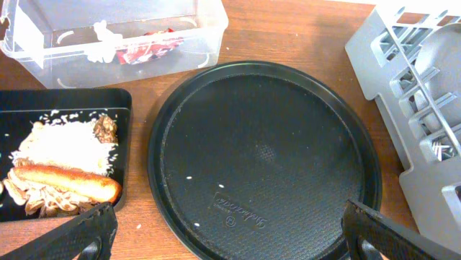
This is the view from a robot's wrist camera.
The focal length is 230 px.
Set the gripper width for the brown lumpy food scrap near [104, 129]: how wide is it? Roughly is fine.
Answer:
about 3 cm
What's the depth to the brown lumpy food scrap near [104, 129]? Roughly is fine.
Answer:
about 36 cm
